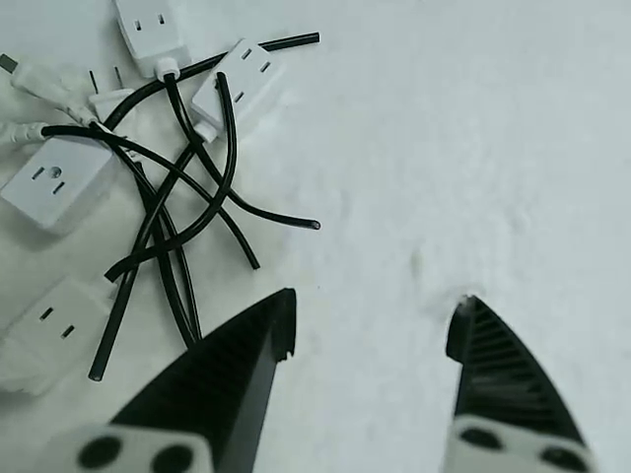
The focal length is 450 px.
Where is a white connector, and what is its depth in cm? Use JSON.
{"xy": [55, 332], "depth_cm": 21.1}
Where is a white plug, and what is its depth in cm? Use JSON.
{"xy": [57, 187], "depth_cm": 21.3}
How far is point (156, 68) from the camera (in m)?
0.234
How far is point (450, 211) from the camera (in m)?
0.236
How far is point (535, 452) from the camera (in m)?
0.072
